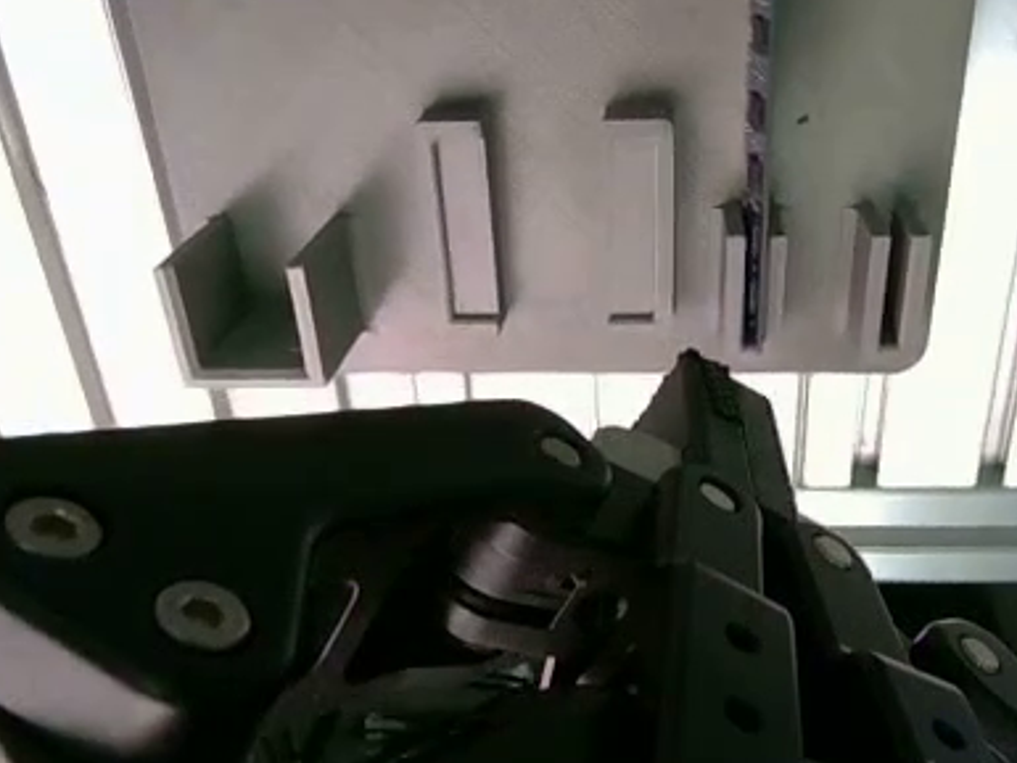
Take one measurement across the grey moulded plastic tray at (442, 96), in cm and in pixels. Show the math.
Actual size ≈ 20.9 cm
Edges: (146, 128), (954, 128)
Apparent size = 954 − 146 = 808 px
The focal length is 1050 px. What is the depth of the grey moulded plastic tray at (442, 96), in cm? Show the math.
Depth = focal length × actual size ÷ apparent size = 1050 × 20.9 ÷ 808 = 27.2 cm
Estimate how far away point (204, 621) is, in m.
0.073
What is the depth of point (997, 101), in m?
0.266
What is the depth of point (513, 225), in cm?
28.1
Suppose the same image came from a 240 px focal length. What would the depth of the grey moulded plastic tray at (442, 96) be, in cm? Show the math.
Depth = focal length × actual size ÷ apparent size = 240 × 20.9 ÷ 808 = 6.2 cm
